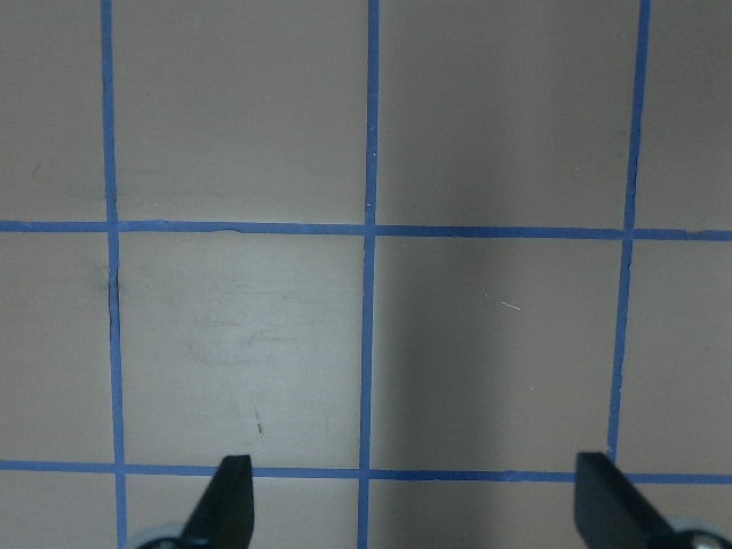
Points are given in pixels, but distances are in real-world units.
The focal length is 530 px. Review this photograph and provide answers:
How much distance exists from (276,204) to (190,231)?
0.085 m

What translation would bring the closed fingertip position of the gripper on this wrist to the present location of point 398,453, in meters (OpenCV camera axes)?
(0.015, 0.118, 0.358)

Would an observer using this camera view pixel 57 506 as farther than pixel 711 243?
Yes

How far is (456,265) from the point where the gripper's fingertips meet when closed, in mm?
351

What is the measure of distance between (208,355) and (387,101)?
0.292 meters

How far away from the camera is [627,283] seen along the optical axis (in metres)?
0.499

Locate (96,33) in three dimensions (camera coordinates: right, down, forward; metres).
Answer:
(-0.248, -0.217, 0.477)

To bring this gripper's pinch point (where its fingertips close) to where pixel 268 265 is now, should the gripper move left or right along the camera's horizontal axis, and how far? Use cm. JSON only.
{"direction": "left", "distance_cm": 10.9}

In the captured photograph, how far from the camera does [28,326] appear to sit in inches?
19.94

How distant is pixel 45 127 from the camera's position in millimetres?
486

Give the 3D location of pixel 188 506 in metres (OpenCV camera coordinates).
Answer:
(-0.182, 0.232, 0.525)

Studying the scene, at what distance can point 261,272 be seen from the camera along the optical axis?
500mm

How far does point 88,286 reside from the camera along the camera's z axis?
0.502 m

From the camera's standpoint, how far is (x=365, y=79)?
1.577 feet

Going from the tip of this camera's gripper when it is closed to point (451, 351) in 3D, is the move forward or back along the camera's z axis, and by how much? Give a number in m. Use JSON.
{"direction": "forward", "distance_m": 0.347}

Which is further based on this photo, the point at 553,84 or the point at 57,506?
the point at 57,506

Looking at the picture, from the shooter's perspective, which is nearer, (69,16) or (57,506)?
(69,16)

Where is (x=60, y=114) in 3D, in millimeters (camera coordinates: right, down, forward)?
(-286, -146, 485)

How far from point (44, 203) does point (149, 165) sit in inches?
4.19

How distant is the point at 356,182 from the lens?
49.1cm

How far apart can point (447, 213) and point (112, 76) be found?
0.331 m

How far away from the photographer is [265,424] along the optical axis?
516 mm

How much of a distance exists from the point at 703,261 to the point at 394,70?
0.340 metres

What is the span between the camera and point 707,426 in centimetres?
51.3

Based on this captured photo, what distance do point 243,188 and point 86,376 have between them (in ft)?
0.784
